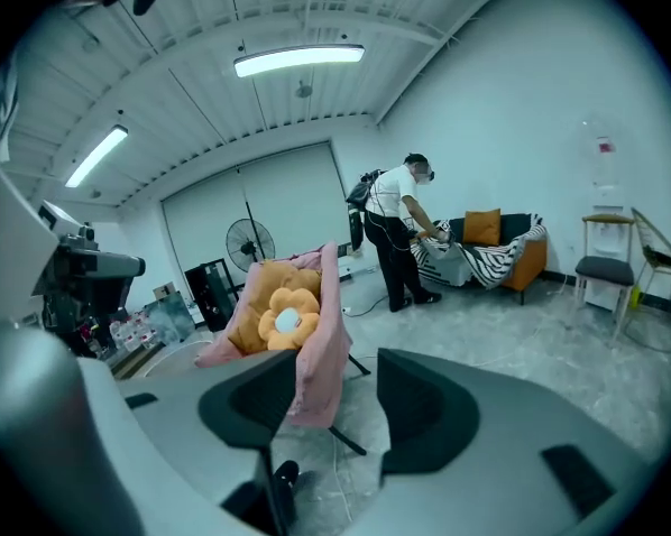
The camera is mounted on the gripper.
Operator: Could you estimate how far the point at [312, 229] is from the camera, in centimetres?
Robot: About 295 cm from the camera.
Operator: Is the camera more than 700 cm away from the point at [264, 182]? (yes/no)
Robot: No
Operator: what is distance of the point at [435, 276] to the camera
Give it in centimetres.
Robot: I'd say 180 cm.
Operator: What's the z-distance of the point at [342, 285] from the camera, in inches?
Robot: 108 in or so.
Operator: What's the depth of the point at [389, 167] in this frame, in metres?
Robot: The camera is 2.74 m from the point at [389, 167].
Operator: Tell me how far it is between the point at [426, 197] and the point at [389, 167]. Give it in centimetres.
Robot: They're about 96 cm apart.
